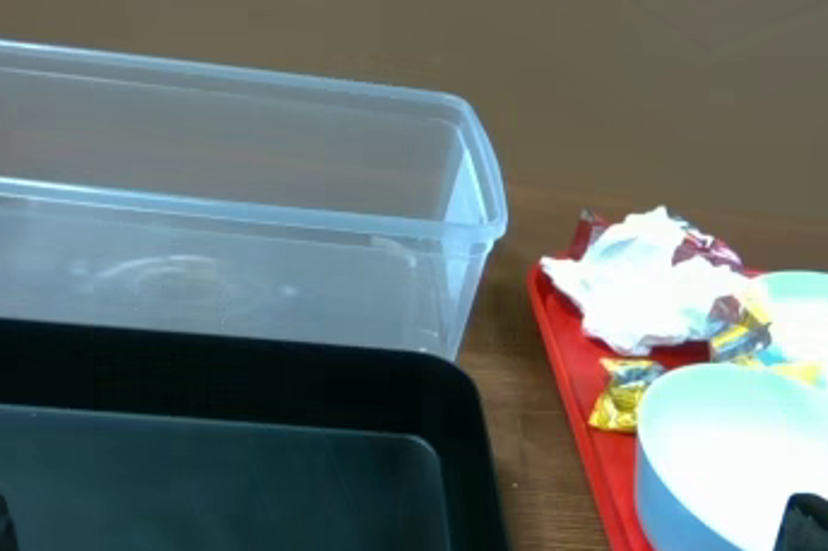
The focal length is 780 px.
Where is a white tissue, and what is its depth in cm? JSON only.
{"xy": [646, 299], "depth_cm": 42.2}
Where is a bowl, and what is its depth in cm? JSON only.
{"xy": [752, 439], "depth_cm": 34.8}
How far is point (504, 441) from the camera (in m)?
0.37
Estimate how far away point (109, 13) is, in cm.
56.7
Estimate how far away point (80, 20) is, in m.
0.57
